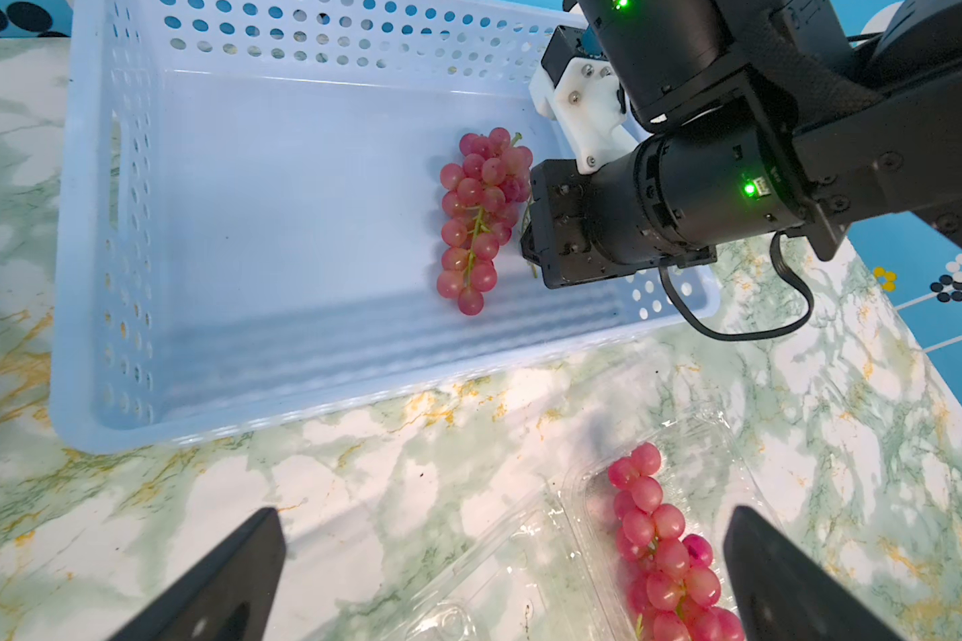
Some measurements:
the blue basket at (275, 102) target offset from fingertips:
left: 16 centimeters, up: 4 centimeters, forward: 29 centimeters
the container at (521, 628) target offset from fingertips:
right: 1 centimeter, down: 20 centimeters, forward: 8 centimeters
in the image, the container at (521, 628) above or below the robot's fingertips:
below
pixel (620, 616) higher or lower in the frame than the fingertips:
lower
